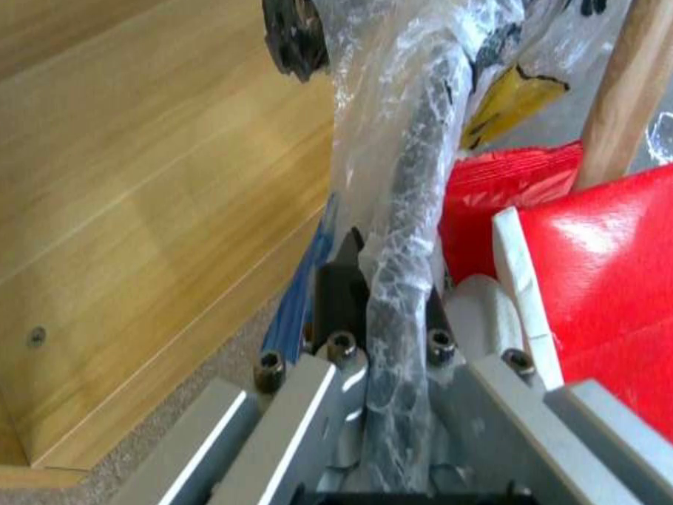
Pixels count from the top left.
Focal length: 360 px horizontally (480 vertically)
**What is the distance between the camera and the red wrapper near [609, 272]? Reply in plain English.**
About 143 millimeters from the camera.

**What is the distance between the camera and the spot at pixel [302, 169]? Reply in plain English.**
About 379 millimeters from the camera.

**What is the distance between the camera and the spot at pixel [328, 99]? Reply in plain English.**
About 414 millimeters from the camera.

**What is the distance between the camera and the spot at pixel [658, 336]? Reply in plain English.**
About 140 millimeters from the camera.

**What is the distance between the camera and the spot at pixel [37, 356]? Reply in plain English.**
About 285 millimeters from the camera.

**What is the distance between the camera and the spot at pixel [433, 370]? Reply in plain English.**
About 98 millimeters from the camera.

**Out of the spot at pixel [646, 462] and the spot at pixel [192, 293], which one is the farther away? Reply in plain English.**
The spot at pixel [192, 293].

